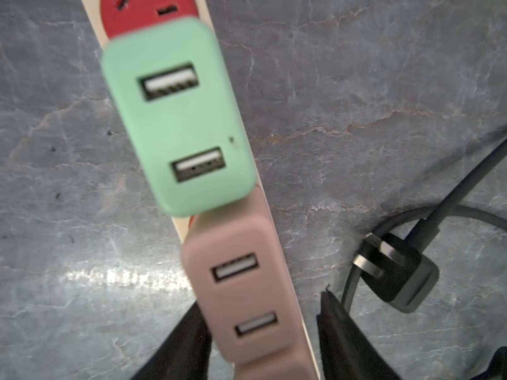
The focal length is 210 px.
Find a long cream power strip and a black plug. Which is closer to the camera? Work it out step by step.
Long cream power strip: pixel (299, 350), depth ≈ 6.5 cm
Black plug: pixel (401, 275), depth ≈ 12.3 cm
Depths: 6.5 < 12.3
Answer: long cream power strip
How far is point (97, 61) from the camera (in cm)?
11.1
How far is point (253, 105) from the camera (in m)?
0.125
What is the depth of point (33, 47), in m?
0.107
